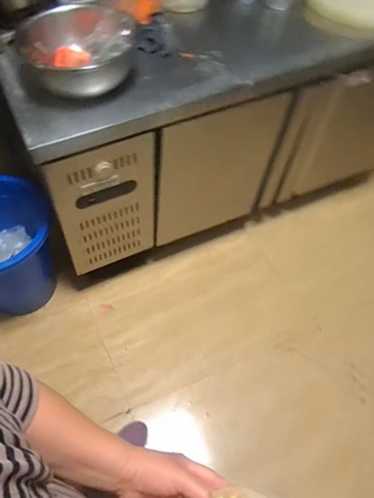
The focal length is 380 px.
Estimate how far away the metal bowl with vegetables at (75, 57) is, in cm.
105.7
